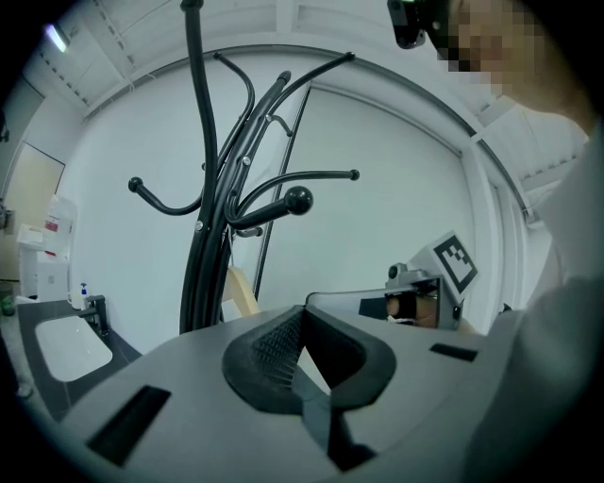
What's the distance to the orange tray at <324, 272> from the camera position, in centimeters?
Not visible
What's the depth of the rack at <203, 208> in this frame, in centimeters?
13.7 centimeters
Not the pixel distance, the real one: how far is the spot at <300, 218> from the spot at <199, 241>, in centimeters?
50.8 centimeters
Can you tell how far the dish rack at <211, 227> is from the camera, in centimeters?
Not in frame
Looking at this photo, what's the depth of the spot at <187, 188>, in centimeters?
42.4 centimeters
